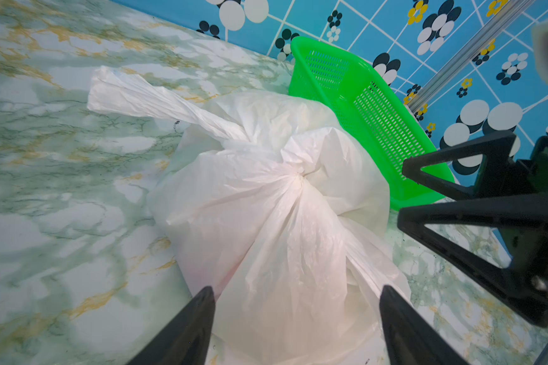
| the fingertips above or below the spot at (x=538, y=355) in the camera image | above |
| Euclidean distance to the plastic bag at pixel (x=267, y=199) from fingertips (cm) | 7 |
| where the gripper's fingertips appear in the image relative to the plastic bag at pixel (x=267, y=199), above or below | below |
